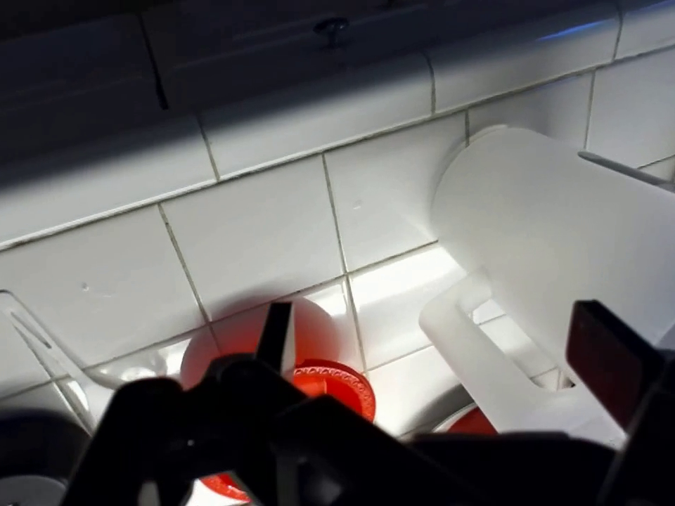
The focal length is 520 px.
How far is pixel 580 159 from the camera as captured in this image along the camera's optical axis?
0.321 metres

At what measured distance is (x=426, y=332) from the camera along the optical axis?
1.076 ft

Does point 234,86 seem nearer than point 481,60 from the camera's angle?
Yes

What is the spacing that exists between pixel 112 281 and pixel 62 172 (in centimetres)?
7.8

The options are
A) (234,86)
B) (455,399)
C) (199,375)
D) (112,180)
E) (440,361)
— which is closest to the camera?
(112,180)

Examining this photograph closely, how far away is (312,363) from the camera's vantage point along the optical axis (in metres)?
0.404

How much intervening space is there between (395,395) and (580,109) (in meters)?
0.301

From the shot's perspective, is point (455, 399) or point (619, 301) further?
point (455, 399)

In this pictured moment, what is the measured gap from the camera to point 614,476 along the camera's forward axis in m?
0.075

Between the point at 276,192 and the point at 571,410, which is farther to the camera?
the point at 276,192

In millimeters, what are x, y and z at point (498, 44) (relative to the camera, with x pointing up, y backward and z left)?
(145, -360, -112)

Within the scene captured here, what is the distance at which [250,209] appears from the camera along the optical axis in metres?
0.351

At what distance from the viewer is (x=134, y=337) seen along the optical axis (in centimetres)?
36.7

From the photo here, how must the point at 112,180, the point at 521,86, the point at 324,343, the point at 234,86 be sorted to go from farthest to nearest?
the point at 324,343 > the point at 521,86 > the point at 234,86 > the point at 112,180

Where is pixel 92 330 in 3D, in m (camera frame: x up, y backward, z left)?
(-0.053, -0.353, 0.168)

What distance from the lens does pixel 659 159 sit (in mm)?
469

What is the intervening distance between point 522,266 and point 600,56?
19.7 centimetres

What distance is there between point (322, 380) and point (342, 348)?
47mm

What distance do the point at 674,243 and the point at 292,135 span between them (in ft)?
0.727

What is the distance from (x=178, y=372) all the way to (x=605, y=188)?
319 mm

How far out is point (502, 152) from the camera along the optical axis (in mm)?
361

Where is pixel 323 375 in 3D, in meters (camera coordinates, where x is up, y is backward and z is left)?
(-0.096, -0.404, 0.011)

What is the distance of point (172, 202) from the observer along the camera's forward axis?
0.330m
